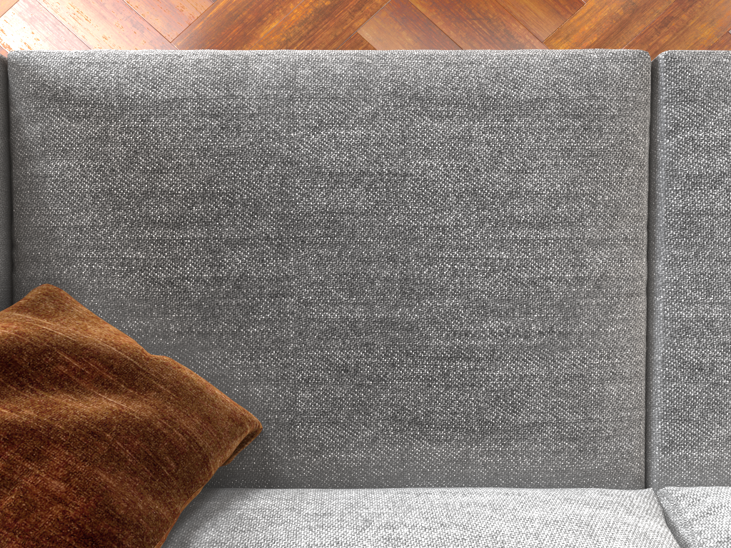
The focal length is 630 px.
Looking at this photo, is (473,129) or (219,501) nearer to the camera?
(219,501)

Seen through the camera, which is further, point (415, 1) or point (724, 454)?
point (415, 1)

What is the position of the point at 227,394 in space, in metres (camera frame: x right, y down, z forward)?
(-0.26, 0.20, 1.17)

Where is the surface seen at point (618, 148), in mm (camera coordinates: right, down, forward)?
(463, -255, 1159)

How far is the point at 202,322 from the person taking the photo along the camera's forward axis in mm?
1158

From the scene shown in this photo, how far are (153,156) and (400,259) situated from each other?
0.48 meters

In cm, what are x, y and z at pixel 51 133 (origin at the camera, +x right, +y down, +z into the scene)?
(-57, -28, 115)

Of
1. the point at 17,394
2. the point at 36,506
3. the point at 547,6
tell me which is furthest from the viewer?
the point at 547,6

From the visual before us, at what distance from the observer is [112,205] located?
1.14 meters

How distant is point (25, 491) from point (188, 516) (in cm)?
27

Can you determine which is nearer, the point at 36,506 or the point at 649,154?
the point at 36,506

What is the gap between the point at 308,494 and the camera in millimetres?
1105

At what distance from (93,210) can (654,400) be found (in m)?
1.10

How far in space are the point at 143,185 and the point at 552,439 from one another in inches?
34.8

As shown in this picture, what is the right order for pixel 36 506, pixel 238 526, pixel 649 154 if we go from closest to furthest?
pixel 36 506 < pixel 238 526 < pixel 649 154

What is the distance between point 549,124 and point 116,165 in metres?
0.79

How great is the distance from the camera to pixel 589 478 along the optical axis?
1187 millimetres

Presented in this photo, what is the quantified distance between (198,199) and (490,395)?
2.11 feet

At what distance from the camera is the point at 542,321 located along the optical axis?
1.16m

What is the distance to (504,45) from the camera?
1533 millimetres

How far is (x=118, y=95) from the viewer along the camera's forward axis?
3.77 feet

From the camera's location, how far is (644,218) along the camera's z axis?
1187 mm

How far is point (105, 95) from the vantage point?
1.15 meters
